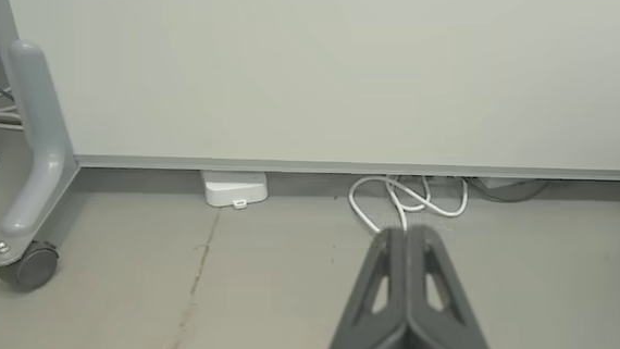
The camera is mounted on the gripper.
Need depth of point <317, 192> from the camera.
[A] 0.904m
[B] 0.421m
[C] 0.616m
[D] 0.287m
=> A
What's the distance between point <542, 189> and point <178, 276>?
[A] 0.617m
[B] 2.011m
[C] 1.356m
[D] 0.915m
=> A
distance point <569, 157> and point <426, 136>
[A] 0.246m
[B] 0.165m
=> A
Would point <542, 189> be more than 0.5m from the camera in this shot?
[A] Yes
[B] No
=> A
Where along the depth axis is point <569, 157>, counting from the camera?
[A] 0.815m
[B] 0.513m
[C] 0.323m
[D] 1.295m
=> A
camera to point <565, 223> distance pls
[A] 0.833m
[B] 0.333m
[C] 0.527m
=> A
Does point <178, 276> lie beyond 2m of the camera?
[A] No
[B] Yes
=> A
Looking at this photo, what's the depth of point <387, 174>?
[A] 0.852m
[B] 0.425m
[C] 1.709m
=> A
